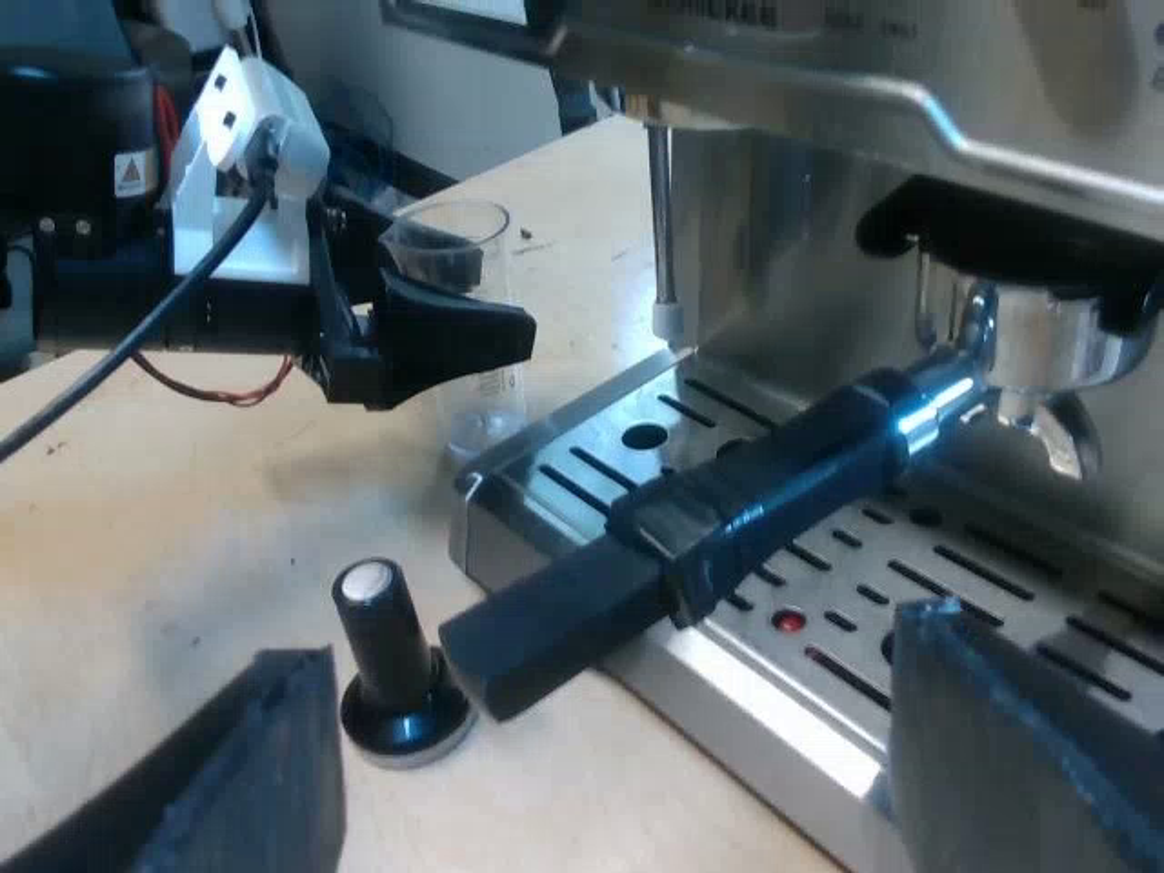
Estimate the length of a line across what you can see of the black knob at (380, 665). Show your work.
Real size ~ 7.5 cm
Edge pixels: (336, 577), (429, 760)
Apparent size = sqrt((429 - 336)**2 + (760 - 577)**2) = 205 px
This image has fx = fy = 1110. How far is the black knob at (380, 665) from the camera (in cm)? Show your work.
Distance from the camera = focal length * real size / apparent size = 1110 * 7.5 / 205 = 40.6 cm
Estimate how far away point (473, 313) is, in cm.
45.3
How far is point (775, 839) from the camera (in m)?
0.361
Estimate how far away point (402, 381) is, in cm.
44.9
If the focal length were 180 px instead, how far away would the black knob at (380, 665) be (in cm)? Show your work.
Distance from the camera = focal length * real size / apparent size = 180 * 7.5 / 205 = 6.6 cm
